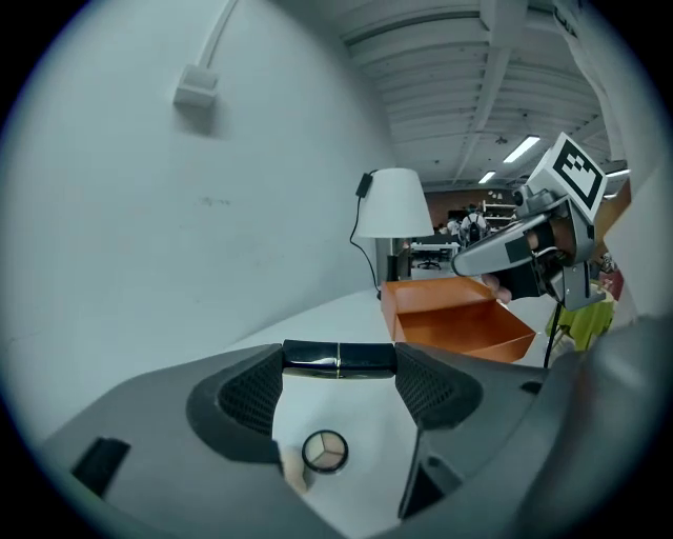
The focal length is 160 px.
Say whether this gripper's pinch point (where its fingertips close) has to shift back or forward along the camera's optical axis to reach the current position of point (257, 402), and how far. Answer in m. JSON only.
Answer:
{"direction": "back", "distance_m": 0.055}

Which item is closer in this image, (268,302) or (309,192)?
(268,302)

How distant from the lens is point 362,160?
864 millimetres

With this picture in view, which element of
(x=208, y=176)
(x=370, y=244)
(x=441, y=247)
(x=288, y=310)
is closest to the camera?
(x=208, y=176)

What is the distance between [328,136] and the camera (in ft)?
1.866

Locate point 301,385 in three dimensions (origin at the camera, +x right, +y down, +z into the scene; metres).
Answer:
(-0.060, 0.189, 0.211)

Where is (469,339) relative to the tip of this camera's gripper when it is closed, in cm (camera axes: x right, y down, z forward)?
(25.7, 9.7, 14.3)

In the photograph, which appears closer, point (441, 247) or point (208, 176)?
point (208, 176)

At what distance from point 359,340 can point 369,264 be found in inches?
27.80

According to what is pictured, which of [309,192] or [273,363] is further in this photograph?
[309,192]

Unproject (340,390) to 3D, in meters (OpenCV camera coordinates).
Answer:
(0.001, 0.186, 0.202)

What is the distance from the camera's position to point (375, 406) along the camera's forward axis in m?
0.169

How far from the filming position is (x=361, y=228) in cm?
40.3

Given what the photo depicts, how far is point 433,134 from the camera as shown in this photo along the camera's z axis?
201.3 cm

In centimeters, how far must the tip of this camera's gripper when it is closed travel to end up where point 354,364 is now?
2.9

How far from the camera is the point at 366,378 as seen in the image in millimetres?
83

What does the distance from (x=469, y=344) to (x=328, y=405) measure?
28.0cm

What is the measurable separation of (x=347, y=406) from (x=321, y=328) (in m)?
0.201

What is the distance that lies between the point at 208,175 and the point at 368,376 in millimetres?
414

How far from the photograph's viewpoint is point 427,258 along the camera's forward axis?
4012 mm

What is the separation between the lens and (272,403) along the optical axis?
6.6 cm

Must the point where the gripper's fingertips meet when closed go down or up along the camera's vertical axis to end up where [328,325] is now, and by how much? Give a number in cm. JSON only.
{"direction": "down", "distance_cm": 9.3}

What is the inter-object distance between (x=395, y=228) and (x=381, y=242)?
0.735 metres

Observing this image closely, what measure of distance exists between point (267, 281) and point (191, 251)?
193 mm

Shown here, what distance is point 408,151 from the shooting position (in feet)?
8.725

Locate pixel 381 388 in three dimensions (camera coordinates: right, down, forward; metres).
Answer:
(0.062, 0.182, 0.196)

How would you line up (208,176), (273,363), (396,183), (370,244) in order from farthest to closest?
(370,244) → (396,183) → (208,176) → (273,363)
